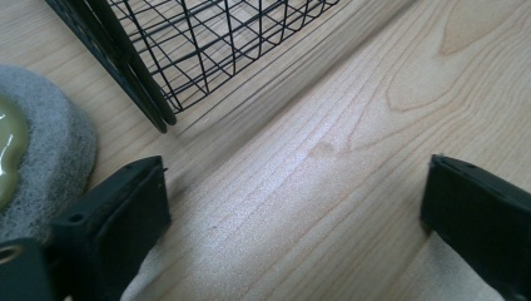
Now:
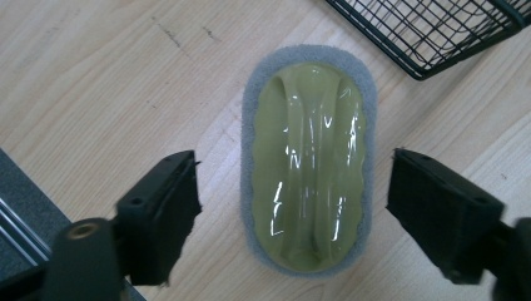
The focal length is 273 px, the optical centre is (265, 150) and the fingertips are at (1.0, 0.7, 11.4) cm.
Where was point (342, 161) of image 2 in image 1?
out of view
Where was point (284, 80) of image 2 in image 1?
out of view
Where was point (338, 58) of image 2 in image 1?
[16, 80]
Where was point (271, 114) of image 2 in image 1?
out of view
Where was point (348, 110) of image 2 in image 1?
out of view
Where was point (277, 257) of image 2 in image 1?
out of view
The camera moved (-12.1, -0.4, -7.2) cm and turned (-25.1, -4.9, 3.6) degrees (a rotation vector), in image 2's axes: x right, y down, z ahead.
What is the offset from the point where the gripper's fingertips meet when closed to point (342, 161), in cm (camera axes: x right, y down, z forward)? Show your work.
In image 1: out of view, so can't triangulate
Depth by eye ≈ 14.1 cm
Right of the camera = (x - centre x) × depth / focal length = (342 - 265) × 14.1 / 273 = 4.0 cm
Down from the camera = (y - centre y) × depth / focal length = (161 - 150) × 14.1 / 273 = 0.6 cm
From the fingertips = (right, down, depth) - fingertips = (4.0, 0.6, 14.1) - (1.0, 0.7, 11.4) = (3.0, -0.1, 2.7) cm
Between the fingers? no
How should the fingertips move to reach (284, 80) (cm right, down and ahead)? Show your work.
In image 1: out of view, so can't triangulate
Depth by eye ≈ 13.9 cm
Right of the camera = (x - centre x) × depth / focal length = (284 - 265) × 13.9 / 273 = 1.0 cm
Down from the camera = (y - centre y) × depth / focal length = (80 - 150) × 13.9 / 273 = -3.6 cm
From the fingertips = (right, down, depth) - fingertips = (1.0, -3.6, 13.9) - (1.0, 0.7, 11.4) = (0.0, -4.3, 2.5) cm
Between the fingers? no
